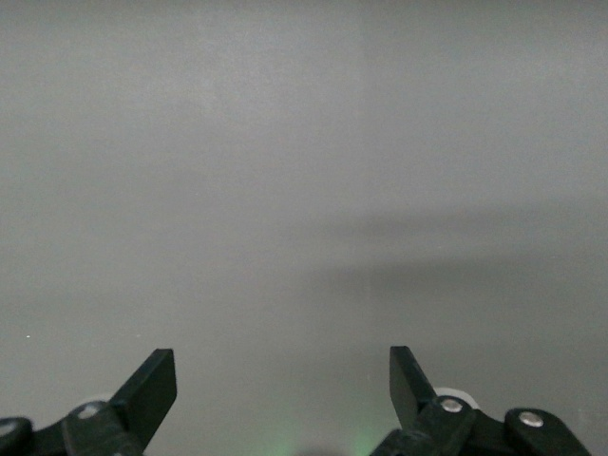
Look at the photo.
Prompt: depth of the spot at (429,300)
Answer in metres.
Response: About 0.573 meters.

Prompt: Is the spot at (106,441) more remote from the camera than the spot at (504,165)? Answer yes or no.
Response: No.

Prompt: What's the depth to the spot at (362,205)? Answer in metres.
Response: About 0.539 meters.

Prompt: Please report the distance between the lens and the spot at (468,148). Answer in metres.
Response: About 0.515 meters.

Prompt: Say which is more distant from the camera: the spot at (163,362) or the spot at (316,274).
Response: The spot at (316,274).

